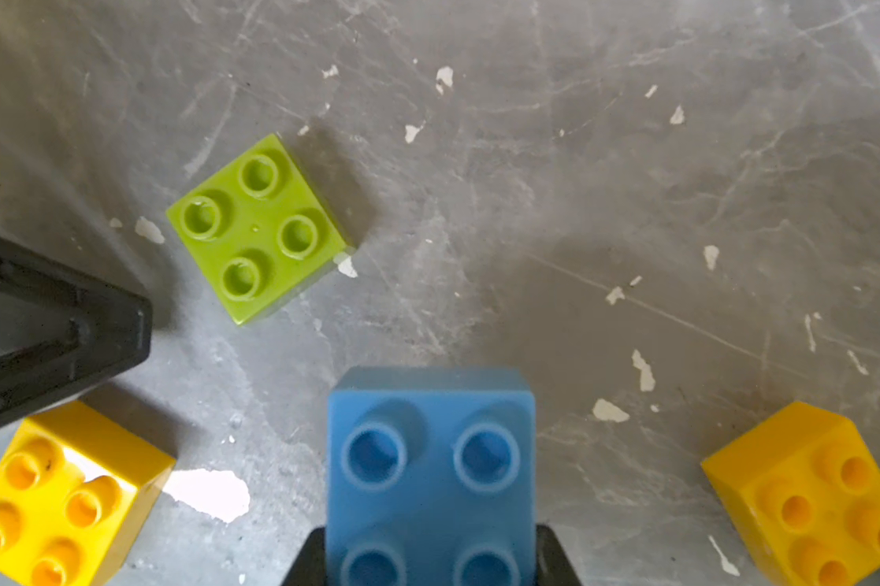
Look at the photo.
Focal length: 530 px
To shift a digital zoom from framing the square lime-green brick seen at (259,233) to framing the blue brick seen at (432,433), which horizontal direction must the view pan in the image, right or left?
right
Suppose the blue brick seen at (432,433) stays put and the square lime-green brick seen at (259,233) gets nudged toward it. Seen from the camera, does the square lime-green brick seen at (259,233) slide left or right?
right
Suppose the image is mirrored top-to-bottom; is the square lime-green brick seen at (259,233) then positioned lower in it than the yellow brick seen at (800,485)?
yes
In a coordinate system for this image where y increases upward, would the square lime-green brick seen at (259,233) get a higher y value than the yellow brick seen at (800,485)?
yes
